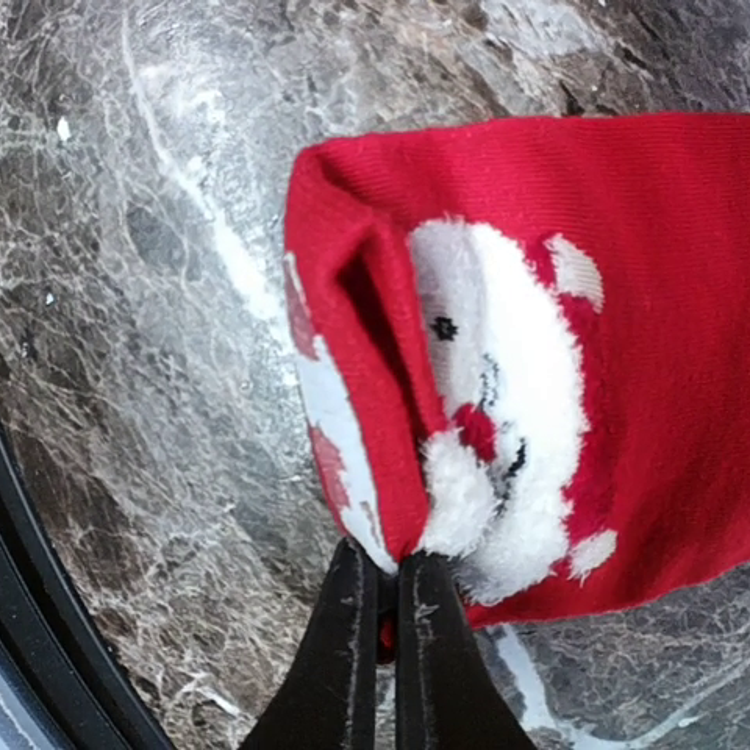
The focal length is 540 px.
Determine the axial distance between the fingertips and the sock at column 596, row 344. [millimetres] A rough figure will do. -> 15 mm
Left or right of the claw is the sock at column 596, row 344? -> right
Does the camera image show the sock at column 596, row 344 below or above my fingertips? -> above
